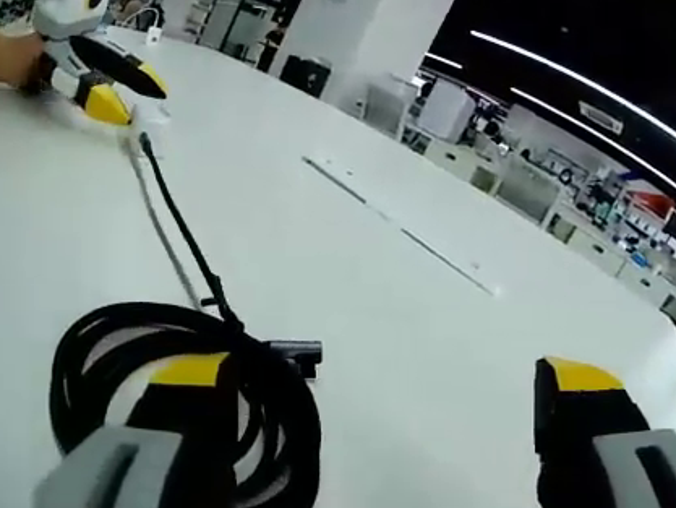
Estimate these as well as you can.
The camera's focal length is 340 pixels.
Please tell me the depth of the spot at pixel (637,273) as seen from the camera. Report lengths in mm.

roughly 1520mm

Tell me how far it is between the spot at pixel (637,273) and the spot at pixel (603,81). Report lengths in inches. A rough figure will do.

roughly 137in

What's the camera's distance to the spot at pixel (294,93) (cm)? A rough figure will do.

roughly 107cm

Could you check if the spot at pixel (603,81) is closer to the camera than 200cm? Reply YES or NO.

NO

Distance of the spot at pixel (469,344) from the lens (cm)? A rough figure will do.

roughly 22cm

